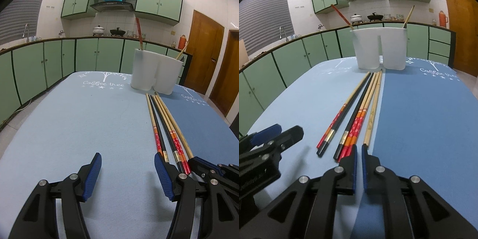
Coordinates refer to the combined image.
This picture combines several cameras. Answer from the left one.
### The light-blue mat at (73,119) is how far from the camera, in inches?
7.7 in

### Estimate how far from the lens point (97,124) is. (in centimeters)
19.1 cm

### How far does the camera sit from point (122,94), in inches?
11.5 in

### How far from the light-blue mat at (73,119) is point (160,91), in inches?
10.8 in

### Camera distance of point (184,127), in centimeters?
21.0 cm

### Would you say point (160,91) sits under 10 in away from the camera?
no

